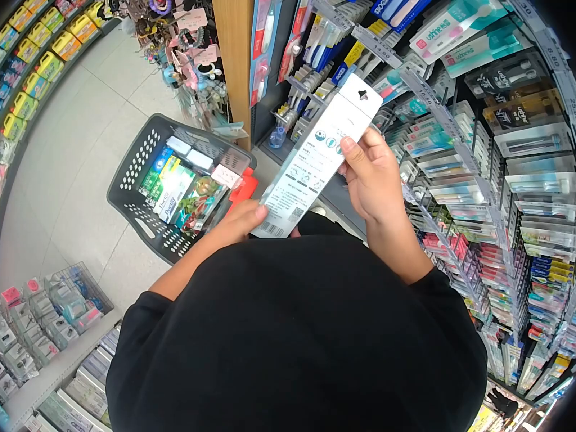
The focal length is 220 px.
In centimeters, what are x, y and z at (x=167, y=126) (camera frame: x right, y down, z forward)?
(-46.9, -36.1, 72.6)

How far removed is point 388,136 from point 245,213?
694mm

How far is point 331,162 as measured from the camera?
236 mm

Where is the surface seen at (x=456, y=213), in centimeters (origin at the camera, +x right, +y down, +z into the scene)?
(55.6, -1.2, 57.3)

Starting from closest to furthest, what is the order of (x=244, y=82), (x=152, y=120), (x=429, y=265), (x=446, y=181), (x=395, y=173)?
(x=395, y=173), (x=429, y=265), (x=244, y=82), (x=446, y=181), (x=152, y=120)

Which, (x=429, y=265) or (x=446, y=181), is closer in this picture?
(x=429, y=265)

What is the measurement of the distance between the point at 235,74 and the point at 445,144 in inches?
20.94

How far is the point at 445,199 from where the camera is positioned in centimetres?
56.2

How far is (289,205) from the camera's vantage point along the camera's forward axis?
0.257 metres

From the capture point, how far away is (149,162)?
2.535 ft

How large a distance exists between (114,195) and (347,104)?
829 millimetres

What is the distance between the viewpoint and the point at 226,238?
25.5cm

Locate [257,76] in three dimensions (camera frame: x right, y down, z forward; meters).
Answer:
(-0.066, -0.329, 0.443)

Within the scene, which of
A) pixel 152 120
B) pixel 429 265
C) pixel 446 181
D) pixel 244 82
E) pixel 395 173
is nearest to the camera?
pixel 395 173

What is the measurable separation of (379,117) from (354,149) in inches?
20.90

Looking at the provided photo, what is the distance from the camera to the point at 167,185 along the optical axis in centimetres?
82.0

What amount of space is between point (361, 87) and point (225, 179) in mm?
744

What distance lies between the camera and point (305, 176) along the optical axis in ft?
0.789

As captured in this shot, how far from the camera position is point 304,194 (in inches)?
9.94

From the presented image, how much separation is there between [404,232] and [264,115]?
779 mm

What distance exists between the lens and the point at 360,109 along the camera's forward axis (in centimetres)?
20.7

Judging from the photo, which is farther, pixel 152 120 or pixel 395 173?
pixel 152 120
